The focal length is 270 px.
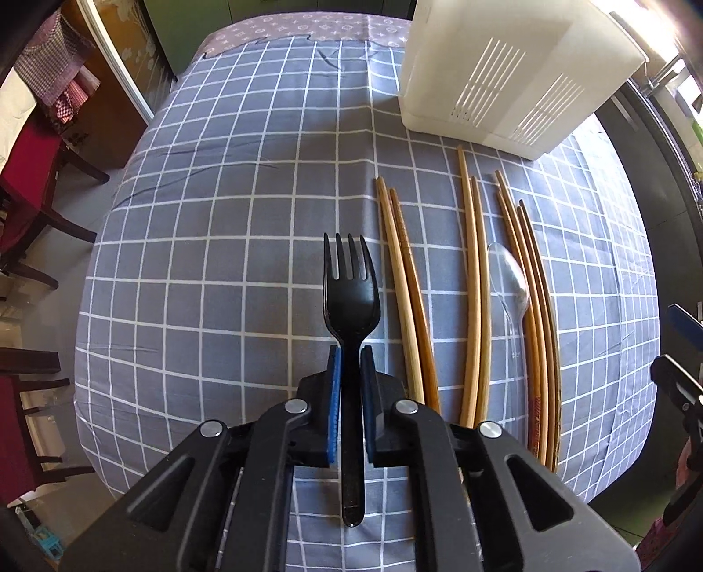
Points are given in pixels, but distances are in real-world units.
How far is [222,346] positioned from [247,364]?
1.7 centimetres

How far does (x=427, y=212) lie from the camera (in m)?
0.159

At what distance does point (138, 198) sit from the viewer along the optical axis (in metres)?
0.148

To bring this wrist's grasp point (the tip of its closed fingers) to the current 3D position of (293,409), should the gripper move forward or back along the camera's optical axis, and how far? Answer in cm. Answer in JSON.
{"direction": "back", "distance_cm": 5.4}

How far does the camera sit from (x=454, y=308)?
0.487ft

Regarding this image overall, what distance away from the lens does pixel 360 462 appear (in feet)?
0.283

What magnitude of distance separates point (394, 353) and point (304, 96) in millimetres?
199

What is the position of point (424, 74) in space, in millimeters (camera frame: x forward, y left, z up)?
(119, -44, 127)

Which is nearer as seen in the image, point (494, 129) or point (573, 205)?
point (494, 129)

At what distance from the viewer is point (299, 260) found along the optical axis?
147mm

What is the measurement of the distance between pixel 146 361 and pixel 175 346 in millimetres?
26

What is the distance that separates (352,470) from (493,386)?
0.104 meters

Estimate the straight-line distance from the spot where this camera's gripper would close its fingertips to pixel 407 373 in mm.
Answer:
34

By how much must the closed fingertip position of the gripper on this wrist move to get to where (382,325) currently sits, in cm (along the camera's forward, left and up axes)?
(1.3, -1.8, 1.5)

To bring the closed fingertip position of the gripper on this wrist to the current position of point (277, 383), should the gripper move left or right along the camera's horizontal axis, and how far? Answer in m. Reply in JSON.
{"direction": "left", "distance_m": 0.038}

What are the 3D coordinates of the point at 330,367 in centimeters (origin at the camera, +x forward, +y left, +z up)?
(10.3, 0.7, -3.1)

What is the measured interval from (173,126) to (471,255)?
0.826 ft

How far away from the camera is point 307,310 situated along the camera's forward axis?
14.2cm

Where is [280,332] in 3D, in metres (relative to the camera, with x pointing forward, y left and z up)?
(0.139, 0.036, -0.023)

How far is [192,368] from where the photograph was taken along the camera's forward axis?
0.428 ft

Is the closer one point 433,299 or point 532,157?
point 433,299

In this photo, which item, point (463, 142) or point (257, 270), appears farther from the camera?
point (463, 142)

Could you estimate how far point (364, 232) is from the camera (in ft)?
0.501

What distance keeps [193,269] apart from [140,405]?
0.096 m

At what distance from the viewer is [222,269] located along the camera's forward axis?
0.143 metres
